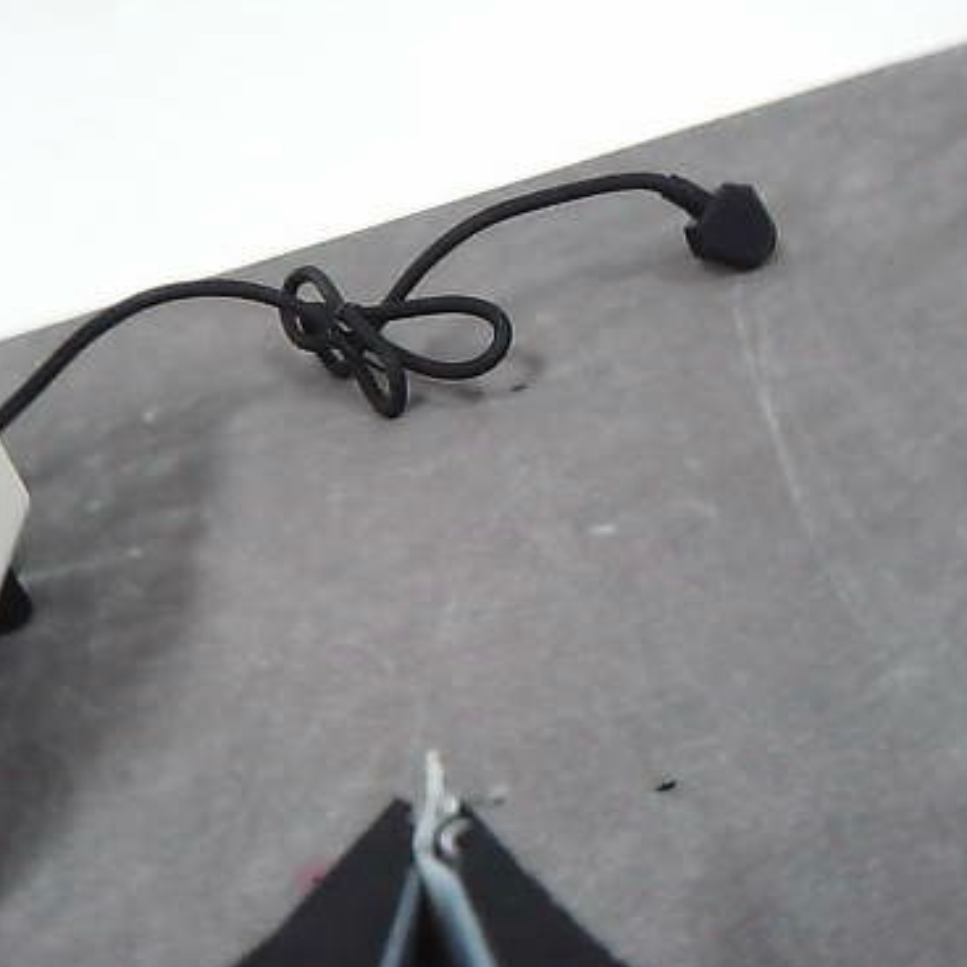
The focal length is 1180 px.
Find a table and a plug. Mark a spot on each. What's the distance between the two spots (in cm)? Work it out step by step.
Table: pixel (936, 553), depth ≈ 33.3 cm
Plug: pixel (726, 229), depth ≈ 51.1 cm
Offset in the image plane ≈ 14.7 cm
Depth offset = 51.1 − 33.3 = 17.8 cm
Total distance = √(offset in the image plane² + depth offset²) = √(14.7² + 17.8²) = 23.1 cm
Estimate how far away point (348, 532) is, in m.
0.43
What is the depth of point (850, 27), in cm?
70.0
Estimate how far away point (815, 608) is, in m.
0.33
